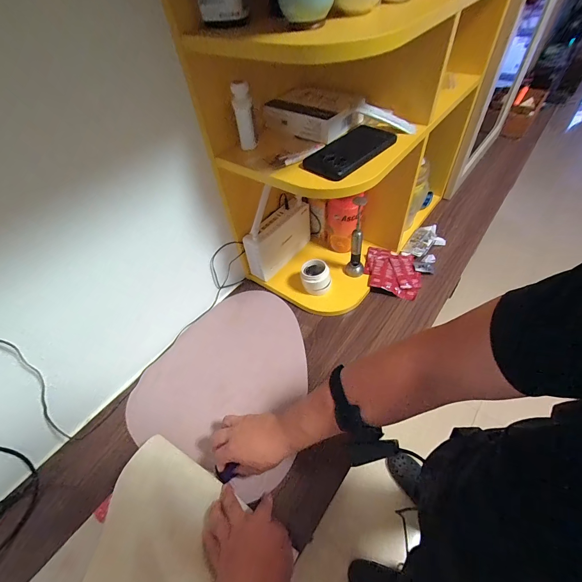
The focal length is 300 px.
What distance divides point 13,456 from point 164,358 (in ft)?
0.903

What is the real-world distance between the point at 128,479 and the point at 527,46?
1.568 m

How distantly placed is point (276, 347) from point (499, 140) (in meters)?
1.169

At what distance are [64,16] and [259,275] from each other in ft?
1.766

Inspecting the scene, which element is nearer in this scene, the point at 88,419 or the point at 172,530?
the point at 172,530

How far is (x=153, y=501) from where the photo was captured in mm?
442

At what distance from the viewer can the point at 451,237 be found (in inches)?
33.39

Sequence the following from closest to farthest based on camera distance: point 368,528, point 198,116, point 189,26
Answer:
point 189,26 < point 198,116 < point 368,528

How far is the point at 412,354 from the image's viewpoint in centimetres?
34.3

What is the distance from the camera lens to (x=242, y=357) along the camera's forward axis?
2.185 ft

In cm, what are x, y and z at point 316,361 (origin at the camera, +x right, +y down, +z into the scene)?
(5.4, 15.1, 64.8)

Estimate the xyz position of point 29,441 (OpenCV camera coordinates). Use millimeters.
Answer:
(-457, 263, 527)

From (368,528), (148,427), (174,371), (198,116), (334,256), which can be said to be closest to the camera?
(198,116)

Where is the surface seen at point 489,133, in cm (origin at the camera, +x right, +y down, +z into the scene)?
(73.3, -57.9, 111.3)

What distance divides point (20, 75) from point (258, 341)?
61.4cm

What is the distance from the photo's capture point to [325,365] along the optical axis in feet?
2.096

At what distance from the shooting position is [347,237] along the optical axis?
0.770 m

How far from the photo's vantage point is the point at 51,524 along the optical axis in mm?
500

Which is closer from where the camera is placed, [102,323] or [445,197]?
[102,323]

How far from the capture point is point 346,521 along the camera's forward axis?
1.126 metres

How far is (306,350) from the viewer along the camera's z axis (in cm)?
66.7

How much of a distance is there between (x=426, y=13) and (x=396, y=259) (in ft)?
1.642

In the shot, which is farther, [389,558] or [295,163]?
[389,558]
